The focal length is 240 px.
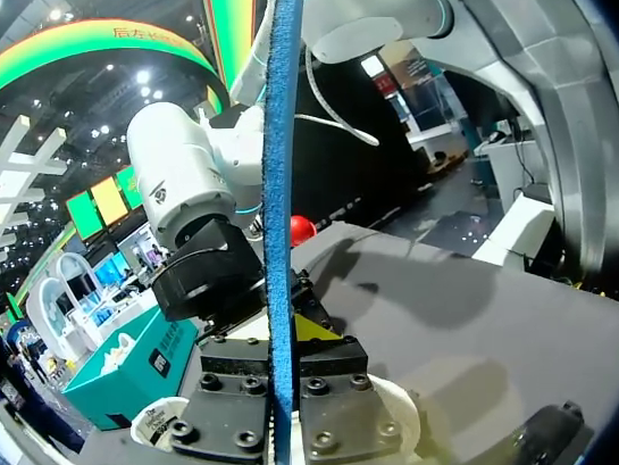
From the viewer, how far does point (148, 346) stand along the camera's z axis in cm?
38.5

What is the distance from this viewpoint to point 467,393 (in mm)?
158

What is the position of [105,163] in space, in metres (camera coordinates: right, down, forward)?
(-5.778, -1.957, 4.793)

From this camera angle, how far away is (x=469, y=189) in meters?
2.179

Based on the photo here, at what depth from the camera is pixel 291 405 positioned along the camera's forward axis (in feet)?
0.244

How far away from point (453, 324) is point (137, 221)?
7.204 meters

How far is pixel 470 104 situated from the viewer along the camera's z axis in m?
0.845

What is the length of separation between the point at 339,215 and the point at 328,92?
53.14 inches

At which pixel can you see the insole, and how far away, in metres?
[281, 183], 0.068 metres

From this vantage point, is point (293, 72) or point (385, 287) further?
point (385, 287)

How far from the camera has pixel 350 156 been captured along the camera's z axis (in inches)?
98.01

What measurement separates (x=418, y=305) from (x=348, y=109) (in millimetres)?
2516

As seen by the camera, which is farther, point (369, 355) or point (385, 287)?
point (385, 287)

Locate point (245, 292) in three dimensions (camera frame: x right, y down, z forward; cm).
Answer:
(-5.4, 5.2, 19.8)

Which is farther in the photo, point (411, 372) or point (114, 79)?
point (114, 79)

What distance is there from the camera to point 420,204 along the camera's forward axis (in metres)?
2.621

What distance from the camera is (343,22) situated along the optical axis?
21.1 centimetres

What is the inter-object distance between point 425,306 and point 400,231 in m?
2.147
